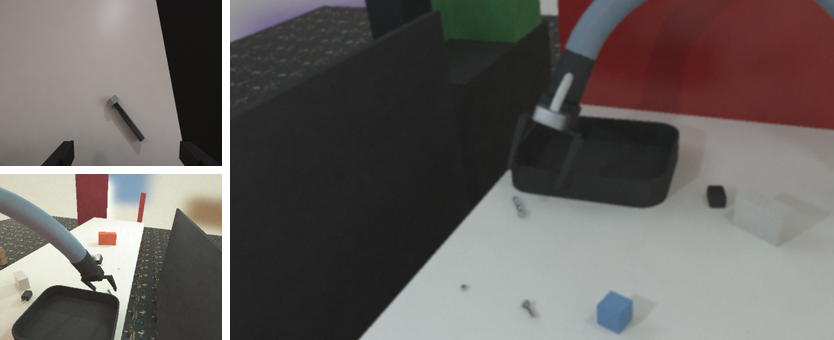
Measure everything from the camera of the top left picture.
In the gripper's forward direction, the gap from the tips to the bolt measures 1.9 inches.
